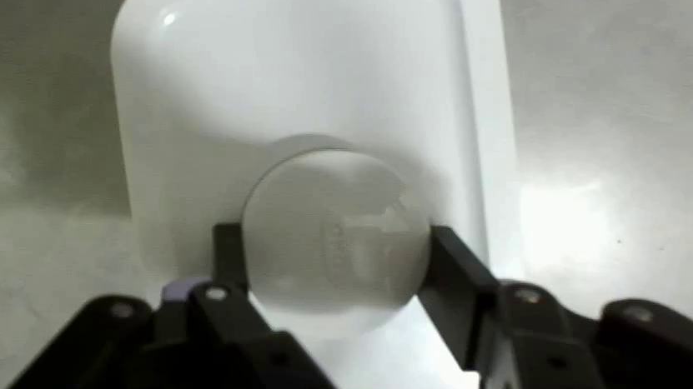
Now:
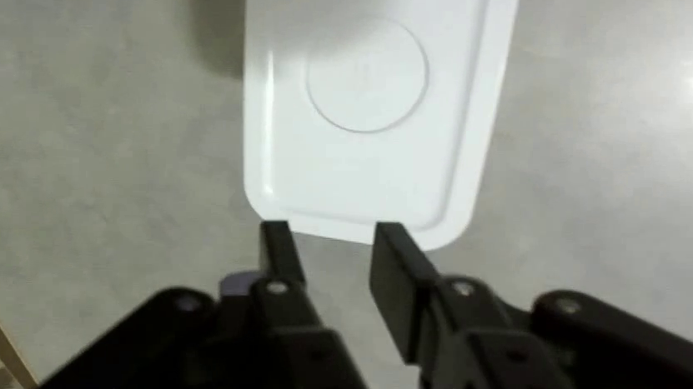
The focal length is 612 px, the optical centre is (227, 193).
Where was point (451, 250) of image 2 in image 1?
hidden
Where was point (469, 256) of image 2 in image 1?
hidden
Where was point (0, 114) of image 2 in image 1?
out of view
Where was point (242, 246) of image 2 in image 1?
hidden
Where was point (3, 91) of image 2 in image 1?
out of view
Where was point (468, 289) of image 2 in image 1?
on the gripper
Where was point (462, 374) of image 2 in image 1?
on the gripper
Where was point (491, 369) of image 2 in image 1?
on the gripper
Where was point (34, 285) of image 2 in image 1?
out of view
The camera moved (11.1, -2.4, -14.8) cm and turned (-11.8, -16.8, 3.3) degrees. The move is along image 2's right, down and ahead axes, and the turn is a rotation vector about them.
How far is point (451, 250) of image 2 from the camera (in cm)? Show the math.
Match in image 1: hidden, so can't triangulate
Estimated depth ≈ 45.9 cm
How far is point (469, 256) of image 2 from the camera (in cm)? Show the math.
Match in image 1: hidden, so can't triangulate
Estimated depth ≈ 45.6 cm
